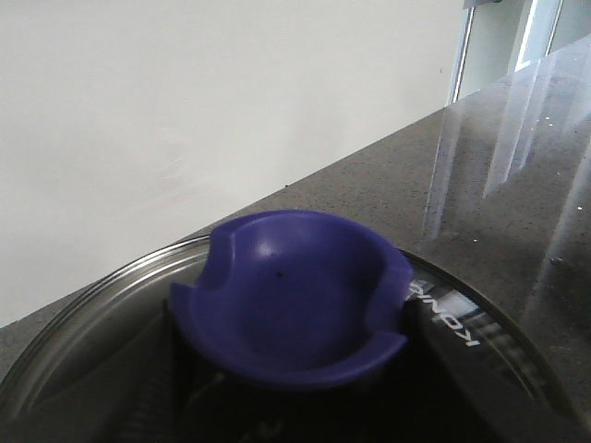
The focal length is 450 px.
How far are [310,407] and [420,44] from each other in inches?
22.62

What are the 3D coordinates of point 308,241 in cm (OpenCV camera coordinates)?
(0.4, 1.2, 13.8)

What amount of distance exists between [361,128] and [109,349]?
467 mm

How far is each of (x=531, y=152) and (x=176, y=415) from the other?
61.2 cm

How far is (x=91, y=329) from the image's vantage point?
0.582 feet

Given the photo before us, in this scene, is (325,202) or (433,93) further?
(433,93)

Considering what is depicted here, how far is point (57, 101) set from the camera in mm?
316

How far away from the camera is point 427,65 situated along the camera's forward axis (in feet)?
2.10

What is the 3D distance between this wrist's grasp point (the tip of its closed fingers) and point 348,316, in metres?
0.01

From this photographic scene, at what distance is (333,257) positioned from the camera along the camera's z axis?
0.14m

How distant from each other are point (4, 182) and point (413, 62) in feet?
1.62

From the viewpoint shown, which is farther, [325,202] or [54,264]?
[325,202]

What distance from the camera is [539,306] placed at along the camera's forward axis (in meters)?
0.38

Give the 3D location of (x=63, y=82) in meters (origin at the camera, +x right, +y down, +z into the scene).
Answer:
(-0.158, -0.082, 0.313)

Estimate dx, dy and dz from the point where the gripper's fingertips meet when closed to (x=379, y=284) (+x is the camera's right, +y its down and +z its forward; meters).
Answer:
(0.022, -0.012, 0.003)

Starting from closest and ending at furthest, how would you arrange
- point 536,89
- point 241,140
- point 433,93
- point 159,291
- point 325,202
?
point 159,291 < point 241,140 < point 325,202 < point 433,93 < point 536,89

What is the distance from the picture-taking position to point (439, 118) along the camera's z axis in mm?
690

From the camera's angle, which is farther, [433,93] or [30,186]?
[433,93]

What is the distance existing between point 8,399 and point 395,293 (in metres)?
0.13

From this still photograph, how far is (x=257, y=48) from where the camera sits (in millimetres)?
417

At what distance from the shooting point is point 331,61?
0.50 m

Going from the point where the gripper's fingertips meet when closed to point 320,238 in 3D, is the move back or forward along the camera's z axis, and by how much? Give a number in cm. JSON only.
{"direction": "forward", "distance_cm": 2.2}

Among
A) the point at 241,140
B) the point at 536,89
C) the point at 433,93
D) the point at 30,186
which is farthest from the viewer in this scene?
the point at 536,89

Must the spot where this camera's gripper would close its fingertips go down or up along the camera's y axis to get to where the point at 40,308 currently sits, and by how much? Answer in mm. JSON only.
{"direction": "down", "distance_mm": 51}

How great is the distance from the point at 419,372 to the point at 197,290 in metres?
0.06

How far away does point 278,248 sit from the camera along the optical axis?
0.14 metres

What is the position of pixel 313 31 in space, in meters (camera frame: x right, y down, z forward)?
(0.017, -0.172, 0.458)
